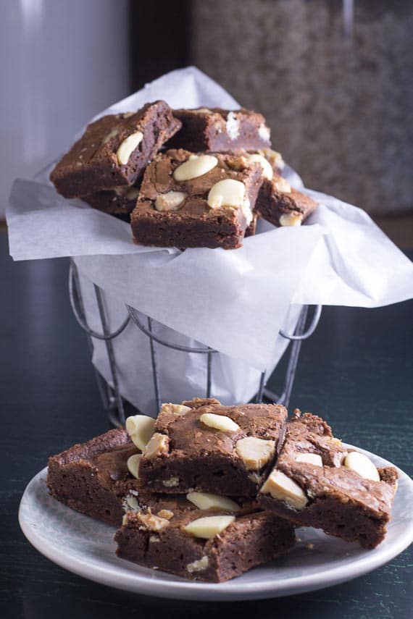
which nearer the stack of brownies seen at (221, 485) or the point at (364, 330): the stack of brownies seen at (221, 485)
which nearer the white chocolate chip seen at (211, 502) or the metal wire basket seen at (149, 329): the white chocolate chip
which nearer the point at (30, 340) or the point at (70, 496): the point at (70, 496)
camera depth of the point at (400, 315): 98.2cm
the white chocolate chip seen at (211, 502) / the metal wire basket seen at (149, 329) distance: 17.8cm
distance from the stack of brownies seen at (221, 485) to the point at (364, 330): 37.5cm
